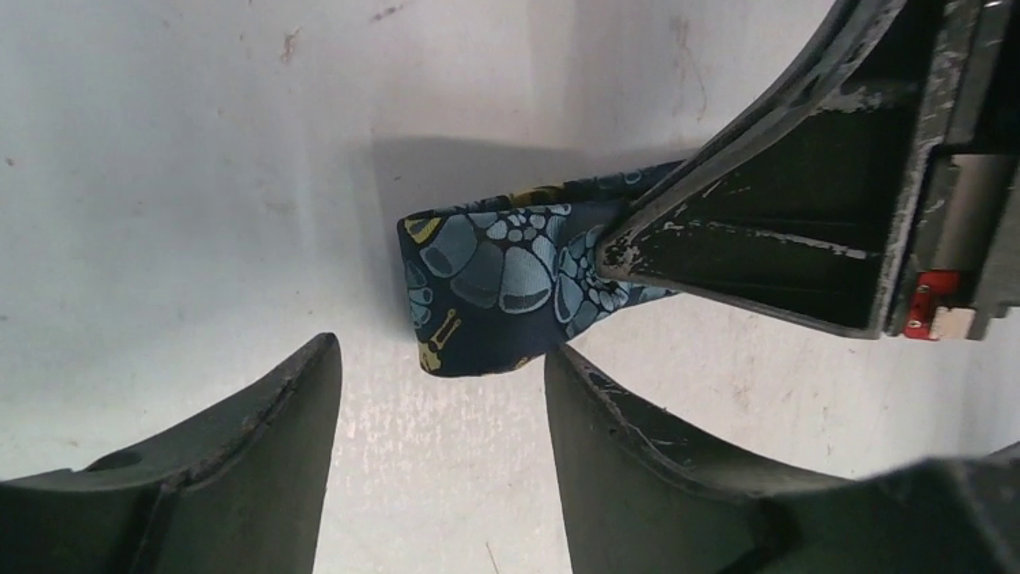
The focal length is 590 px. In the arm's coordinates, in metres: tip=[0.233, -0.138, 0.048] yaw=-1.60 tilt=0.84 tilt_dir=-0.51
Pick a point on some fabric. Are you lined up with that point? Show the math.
Fabric: at (509, 293)
Spot straight below the gripper: (377, 320)
Offset right in the image ≈ 0.026 m
Offset up in the image ≈ 0.013 m
Image right, in the arm's axes = (cos(yaw), sin(yaw)) = (cos(-1.60), sin(-1.60)) = (-0.029, -1.000)
Image up, in the arm's axes = (-sin(yaw), cos(yaw)) = (1.000, -0.029)
Move = offset right · image right + offset up · image up = 0.026 · (-0.029, -1.000) + 0.013 · (1.000, -0.029) = (0.012, -0.026) m
Target = tip + move = (0.233, -0.138) + (0.012, -0.026) = (0.245, -0.164) m
Length of the move = √(0.012² + (-0.026)²) = 0.029 m
Lined up (within 0.02 m)? 0.029 ≥ 0.02, so no
